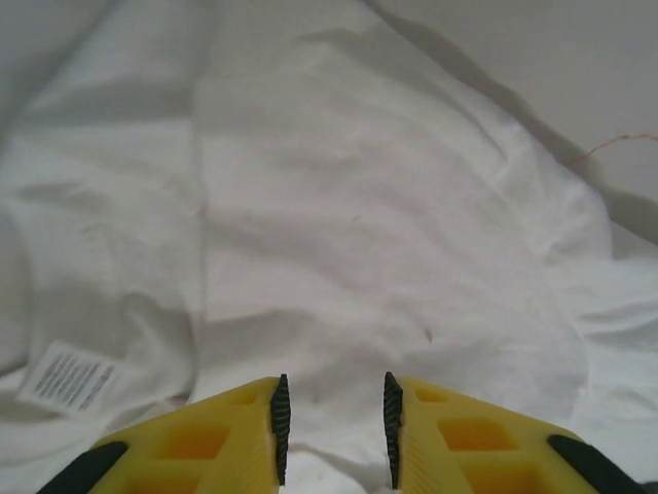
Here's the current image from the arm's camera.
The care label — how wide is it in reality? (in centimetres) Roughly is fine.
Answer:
3 cm
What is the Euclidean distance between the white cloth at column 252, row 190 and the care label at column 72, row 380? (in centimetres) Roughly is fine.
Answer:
10 cm
